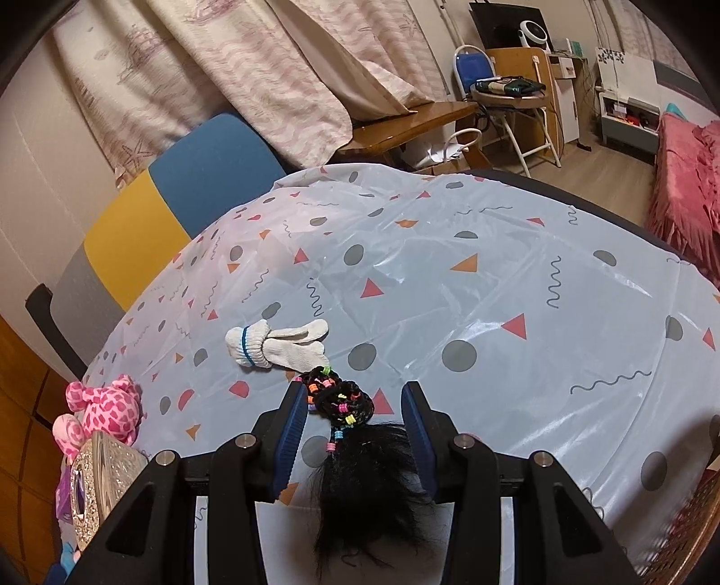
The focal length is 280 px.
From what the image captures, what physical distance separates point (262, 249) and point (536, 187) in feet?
1.500

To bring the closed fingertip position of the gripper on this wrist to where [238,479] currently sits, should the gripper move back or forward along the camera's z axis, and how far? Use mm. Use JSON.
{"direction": "back", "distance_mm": 71}

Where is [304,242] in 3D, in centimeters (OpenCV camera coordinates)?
(-7.2, -10.6, 39.6)

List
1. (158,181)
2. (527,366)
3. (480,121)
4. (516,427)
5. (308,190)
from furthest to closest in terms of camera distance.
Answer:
(480,121) → (158,181) → (308,190) → (527,366) → (516,427)

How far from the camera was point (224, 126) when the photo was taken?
0.669 metres

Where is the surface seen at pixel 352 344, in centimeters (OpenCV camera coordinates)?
(-0.1, 3.1, 28.2)

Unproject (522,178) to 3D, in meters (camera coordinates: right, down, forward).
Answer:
(0.279, -0.224, 0.354)

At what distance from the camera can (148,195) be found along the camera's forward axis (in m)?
0.652

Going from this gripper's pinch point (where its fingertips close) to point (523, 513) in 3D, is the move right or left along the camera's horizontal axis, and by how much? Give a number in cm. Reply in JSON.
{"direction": "right", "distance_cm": 4.7}

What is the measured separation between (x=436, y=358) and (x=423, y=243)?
16.3 cm

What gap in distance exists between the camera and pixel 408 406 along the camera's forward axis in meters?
0.105

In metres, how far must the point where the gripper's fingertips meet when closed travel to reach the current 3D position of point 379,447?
0.082

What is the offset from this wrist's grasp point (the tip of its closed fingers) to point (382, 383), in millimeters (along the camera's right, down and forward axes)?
(25, 25, 111)

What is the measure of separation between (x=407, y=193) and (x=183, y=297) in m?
0.502

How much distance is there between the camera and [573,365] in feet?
0.553

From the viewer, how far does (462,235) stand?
0.317m

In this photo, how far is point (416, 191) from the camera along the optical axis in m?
0.430

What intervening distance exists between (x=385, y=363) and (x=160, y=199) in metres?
0.876

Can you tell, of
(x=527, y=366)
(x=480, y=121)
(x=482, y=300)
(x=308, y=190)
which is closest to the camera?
(x=527, y=366)

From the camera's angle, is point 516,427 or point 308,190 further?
point 308,190

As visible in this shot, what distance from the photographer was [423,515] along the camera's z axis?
0.488ft

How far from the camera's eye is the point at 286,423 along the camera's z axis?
0.281 feet

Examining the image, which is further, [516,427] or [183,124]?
[183,124]

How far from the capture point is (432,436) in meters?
0.081

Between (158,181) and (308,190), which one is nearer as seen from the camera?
(308,190)

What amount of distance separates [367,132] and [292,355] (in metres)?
0.829

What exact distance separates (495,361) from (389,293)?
0.460 ft
